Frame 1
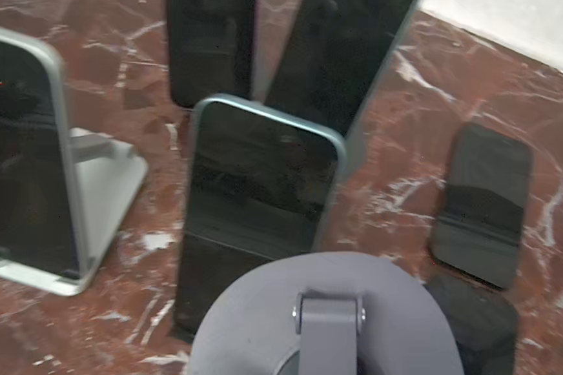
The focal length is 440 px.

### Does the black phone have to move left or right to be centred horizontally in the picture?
left

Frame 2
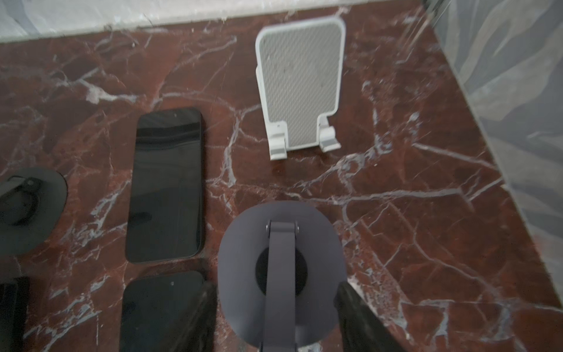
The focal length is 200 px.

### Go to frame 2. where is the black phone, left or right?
left

